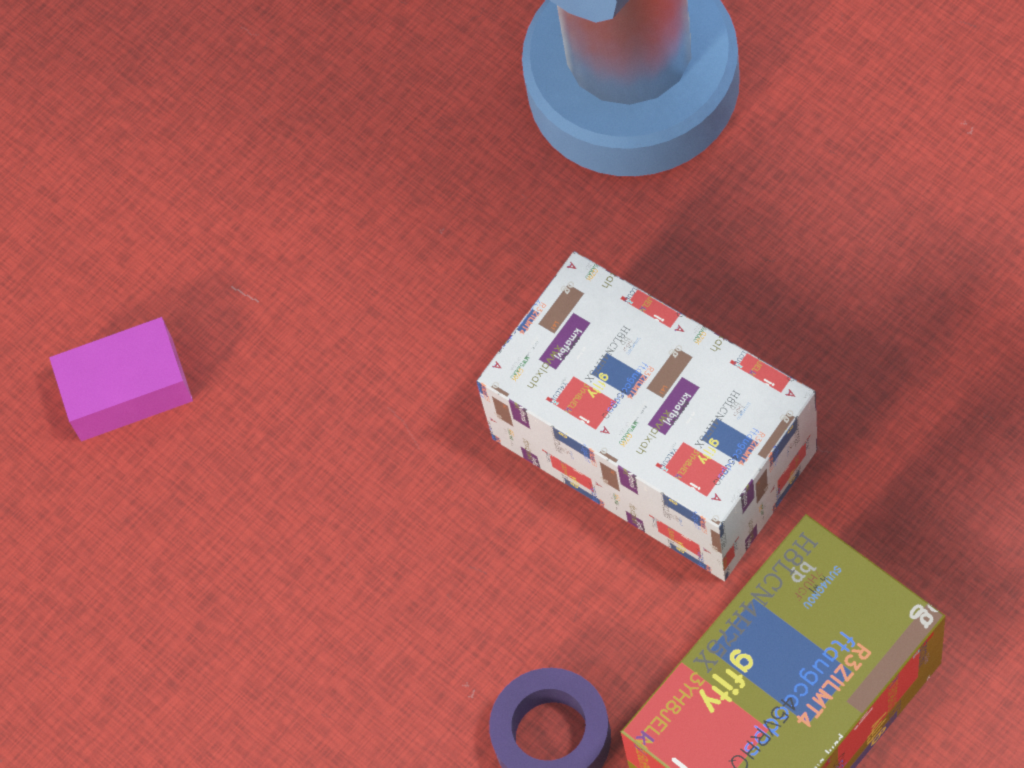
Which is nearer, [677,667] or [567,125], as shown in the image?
[677,667]

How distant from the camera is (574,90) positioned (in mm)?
1362

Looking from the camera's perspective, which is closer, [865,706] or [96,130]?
[865,706]

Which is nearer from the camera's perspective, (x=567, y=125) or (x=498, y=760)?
(x=498, y=760)

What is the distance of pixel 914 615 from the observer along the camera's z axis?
1.21m

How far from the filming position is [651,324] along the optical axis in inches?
50.21

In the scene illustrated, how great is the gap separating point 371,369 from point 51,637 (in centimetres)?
19.0

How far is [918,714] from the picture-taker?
1259 mm

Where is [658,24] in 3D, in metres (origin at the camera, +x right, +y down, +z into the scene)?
(0.065, -0.160, 1.303)

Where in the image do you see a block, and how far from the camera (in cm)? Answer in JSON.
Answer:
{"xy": [120, 379], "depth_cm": 133.9}

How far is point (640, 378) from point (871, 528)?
12.6 centimetres

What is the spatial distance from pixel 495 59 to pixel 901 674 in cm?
38.2

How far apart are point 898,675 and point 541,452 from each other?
19.6 cm

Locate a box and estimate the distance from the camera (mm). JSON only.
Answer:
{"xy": [650, 414], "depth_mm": 1258}

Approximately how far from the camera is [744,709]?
1203 mm

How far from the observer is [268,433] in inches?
52.97

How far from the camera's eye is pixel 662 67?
4.386ft

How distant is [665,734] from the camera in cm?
120.2

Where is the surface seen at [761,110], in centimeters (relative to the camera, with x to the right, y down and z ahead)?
(11.8, -12.9, 138.8)
